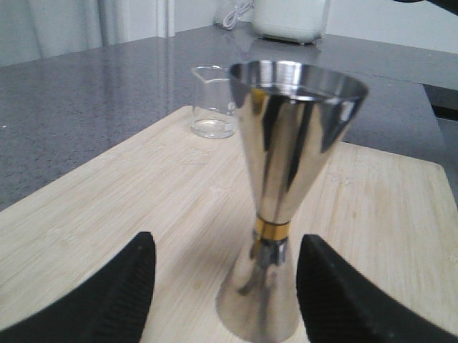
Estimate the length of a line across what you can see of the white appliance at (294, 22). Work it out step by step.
Real size ≈ 21.0 cm
Edge pixels: (251, 22), (326, 22)
Size in the image = 326 - 251 = 75 px
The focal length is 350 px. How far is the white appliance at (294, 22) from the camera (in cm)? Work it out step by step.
Distance from the camera = focal length * real size / size in the image = 350 * 21.0 / 75 = 98.0 cm
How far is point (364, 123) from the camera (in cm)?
48.4
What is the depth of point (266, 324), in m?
0.161
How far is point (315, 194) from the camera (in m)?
0.274
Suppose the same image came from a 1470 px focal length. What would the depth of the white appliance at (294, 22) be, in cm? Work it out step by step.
Distance from the camera = focal length * real size / size in the image = 1470 * 21.0 / 75 = 411.6 cm
